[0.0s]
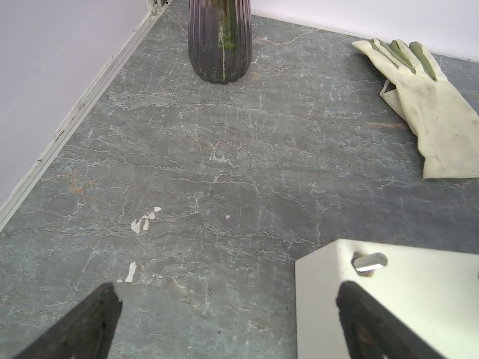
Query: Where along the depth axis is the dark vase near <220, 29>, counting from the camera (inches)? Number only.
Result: 12.1
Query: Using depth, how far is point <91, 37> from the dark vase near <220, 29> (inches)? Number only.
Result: 9.0
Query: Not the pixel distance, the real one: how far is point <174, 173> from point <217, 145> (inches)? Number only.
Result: 2.8
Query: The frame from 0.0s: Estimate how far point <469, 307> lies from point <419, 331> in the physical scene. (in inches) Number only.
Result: 1.4
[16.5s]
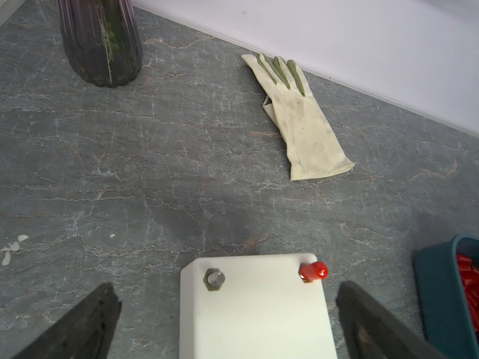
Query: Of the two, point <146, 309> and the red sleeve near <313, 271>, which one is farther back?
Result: point <146, 309>
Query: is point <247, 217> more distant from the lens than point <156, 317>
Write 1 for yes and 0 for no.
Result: 1
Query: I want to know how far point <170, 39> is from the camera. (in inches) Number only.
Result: 15.7
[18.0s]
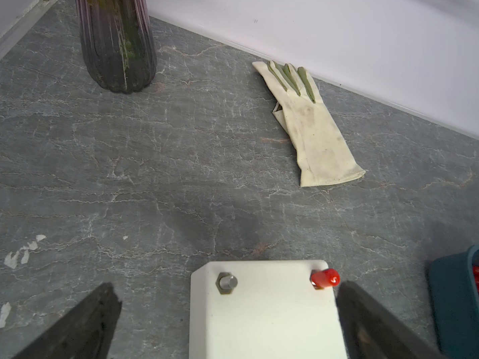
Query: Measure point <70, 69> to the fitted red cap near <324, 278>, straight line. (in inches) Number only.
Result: 16.5
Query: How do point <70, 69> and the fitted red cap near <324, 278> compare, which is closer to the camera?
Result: fitted red cap near <324, 278>
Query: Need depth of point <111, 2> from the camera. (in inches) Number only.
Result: 9.6
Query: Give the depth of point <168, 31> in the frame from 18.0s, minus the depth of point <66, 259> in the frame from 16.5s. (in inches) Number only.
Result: 7.2
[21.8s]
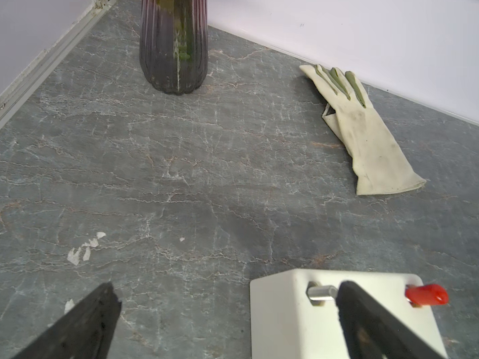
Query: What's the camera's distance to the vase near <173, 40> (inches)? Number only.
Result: 10.9
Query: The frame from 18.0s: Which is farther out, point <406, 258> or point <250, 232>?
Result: point <406, 258>
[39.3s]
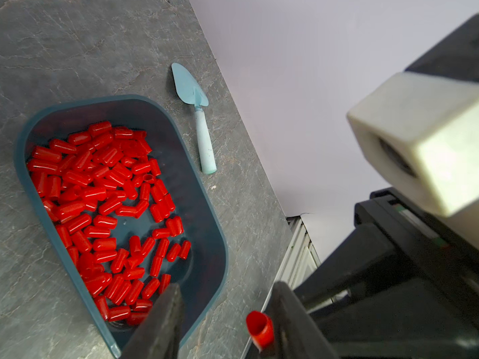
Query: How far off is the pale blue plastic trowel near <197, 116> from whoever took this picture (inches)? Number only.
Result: 14.9
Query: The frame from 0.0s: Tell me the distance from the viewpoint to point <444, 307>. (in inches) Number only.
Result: 5.9
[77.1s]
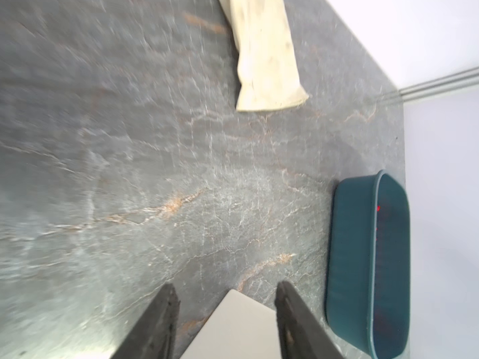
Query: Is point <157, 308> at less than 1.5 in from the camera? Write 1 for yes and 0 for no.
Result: 0
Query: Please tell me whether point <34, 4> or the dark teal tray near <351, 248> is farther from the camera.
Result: dark teal tray near <351, 248>
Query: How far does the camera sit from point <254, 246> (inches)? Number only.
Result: 10.2
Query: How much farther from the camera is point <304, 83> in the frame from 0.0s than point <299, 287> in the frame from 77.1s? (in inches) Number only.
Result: 2.4
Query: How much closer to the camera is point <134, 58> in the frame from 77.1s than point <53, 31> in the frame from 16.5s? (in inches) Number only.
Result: 6.0
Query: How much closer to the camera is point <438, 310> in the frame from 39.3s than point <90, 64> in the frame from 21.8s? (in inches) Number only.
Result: 9.5
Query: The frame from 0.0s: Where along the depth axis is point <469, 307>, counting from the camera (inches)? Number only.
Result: 6.0
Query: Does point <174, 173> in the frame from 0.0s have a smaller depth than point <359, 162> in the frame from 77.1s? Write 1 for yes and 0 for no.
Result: 1
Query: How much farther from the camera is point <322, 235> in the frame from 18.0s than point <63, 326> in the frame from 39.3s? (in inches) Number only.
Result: 5.5
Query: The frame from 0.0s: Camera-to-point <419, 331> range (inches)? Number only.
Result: 5.7
